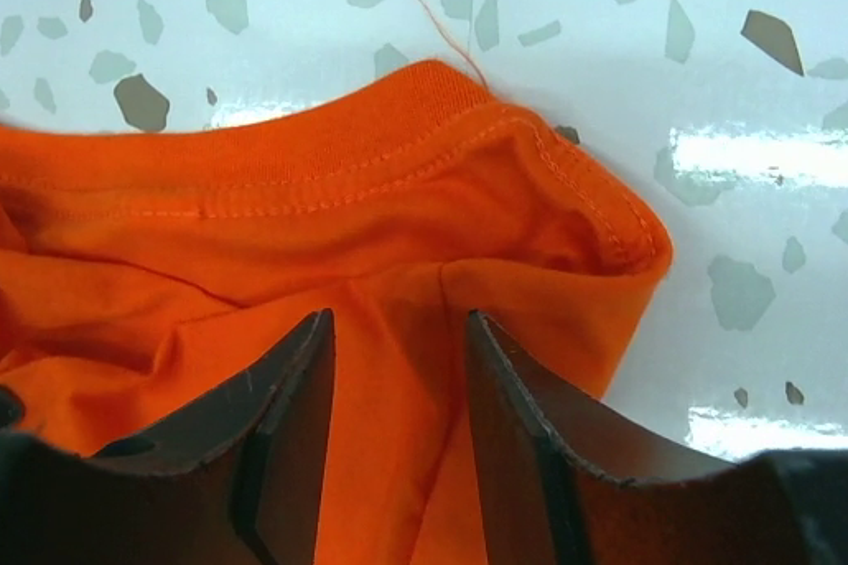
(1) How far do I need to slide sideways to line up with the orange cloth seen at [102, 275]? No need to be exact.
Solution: It comes to 9 cm to the left.
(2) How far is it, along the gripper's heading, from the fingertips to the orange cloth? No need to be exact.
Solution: About 4 cm along the axis.
